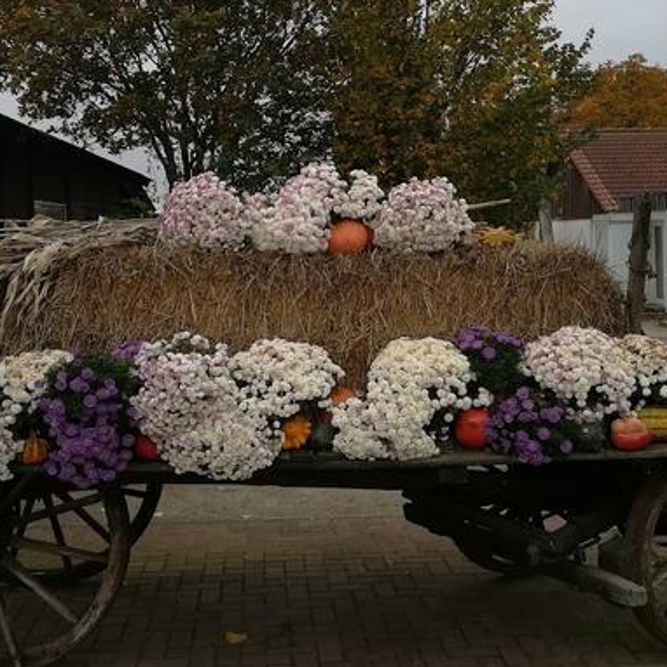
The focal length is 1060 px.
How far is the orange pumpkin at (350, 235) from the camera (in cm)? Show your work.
Edges: (328, 237), (372, 237)
True size ≈ 16.7 cm
Size in pixels = 372 - 328 = 44 px
Distance from the camera = focal length * true size / size in pixels = 1060 * 16.7 / 44 = 402.3 cm
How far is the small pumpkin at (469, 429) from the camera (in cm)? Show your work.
Edges: (471, 408), (471, 450)
True size ≈ 14.7 cm
Size in pixels = 450 - 408 = 42 px
Distance from the camera = focal length * true size / size in pixels = 1060 * 14.7 / 42 = 371.0 cm
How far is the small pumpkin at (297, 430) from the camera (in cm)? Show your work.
Edges: (297, 414), (297, 450)
True size ≈ 12.5 cm
Size in pixels = 450 - 414 = 36 px
Distance from the camera = focal length * true size / size in pixels = 1060 * 12.5 / 36 = 368.1 cm
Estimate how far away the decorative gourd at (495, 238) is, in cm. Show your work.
Edges: (475, 235), (520, 238)
True size ≈ 17.8 cm
Size in pixels = sqrt((520 - 475)^2 + (238 - 235)^2) = 45 px
Distance from the camera = focal length * true size / size in pixels = 1060 * 17.8 / 45 = 419.3 cm
